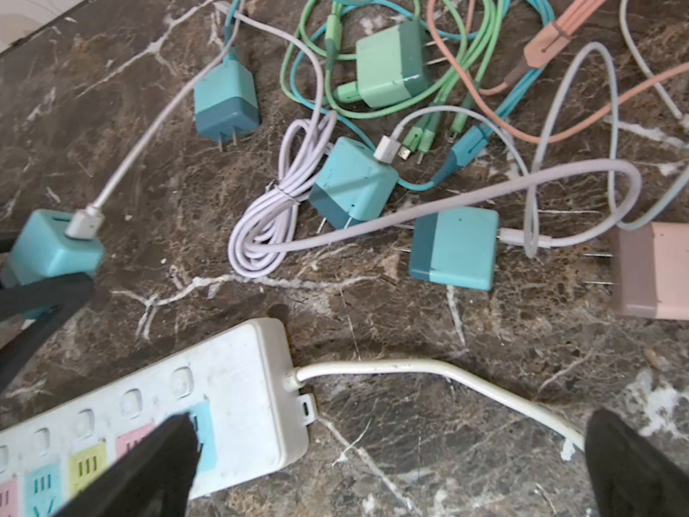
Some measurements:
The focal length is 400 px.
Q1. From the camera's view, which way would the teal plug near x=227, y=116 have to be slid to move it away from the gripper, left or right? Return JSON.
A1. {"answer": "left"}

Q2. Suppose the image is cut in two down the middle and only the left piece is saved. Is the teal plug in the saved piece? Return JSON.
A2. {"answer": "yes"}

